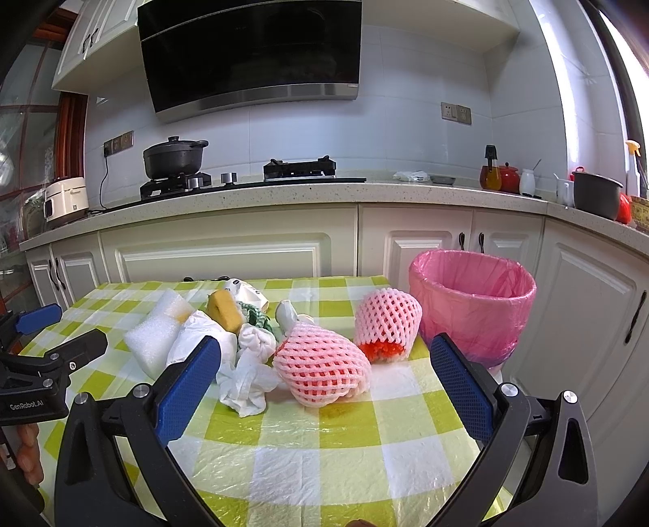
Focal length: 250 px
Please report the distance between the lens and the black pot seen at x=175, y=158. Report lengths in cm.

64.8 cm

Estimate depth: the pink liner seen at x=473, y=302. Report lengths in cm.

29.2 cm

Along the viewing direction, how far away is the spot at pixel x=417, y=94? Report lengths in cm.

89.4 cm

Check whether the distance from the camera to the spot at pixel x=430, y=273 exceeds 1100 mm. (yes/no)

no

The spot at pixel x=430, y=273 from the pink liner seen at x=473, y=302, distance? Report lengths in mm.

197 mm

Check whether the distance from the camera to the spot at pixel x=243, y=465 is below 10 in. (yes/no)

yes

